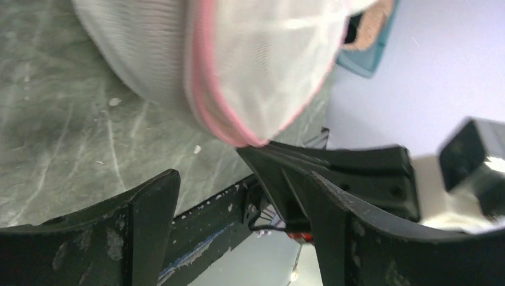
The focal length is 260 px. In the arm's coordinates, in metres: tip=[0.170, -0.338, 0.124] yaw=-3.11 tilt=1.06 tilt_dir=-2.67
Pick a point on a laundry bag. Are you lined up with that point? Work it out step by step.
Laundry bag: at (228, 59)
Going straight down, the gripper lands at: (126, 130)
Error right in the image ≈ -0.003 m
Error up in the image ≈ 0.065 m
Image right, in the arm's axes = (cos(yaw), sin(yaw)) = (cos(-3.11), sin(-3.11)) = (-1.000, -0.032)
Image up, in the arm's axes = (-sin(yaw), cos(yaw)) = (0.032, -1.000)
Move = error right * image right + error up * image up = -0.003 * (-1.000, -0.032) + 0.065 * (0.032, -1.000) = (0.005, -0.065) m
New position = tip + move = (0.170, -0.338) + (0.005, -0.065) = (0.175, -0.403) m
Length of the move = sqrt(0.005^2 + (-0.065)^2) = 0.065 m
Lined up (within 0.02 m)? 0.065 >= 0.02, so no
